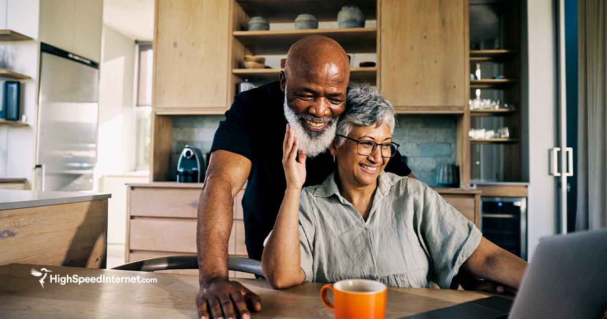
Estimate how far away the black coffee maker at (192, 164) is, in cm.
345.1
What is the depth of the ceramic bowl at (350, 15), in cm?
330.1
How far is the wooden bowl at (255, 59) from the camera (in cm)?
352.5
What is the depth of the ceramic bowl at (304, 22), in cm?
336.5
